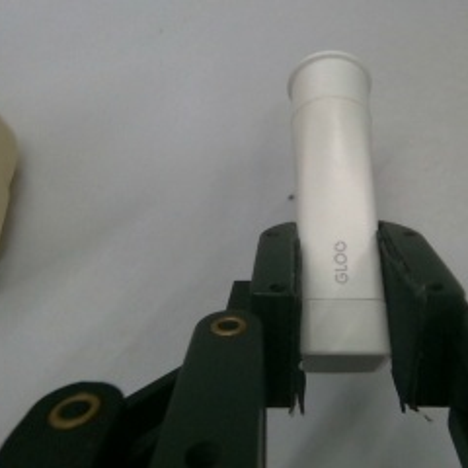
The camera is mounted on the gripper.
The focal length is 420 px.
Which lateral direction should the white GLOO tube be displaced in so that it is horizontally centred in the frame, the camera remaining stationary?

left

Does the white GLOO tube span more than 0.03 meters in width? Reply YES or NO.

NO

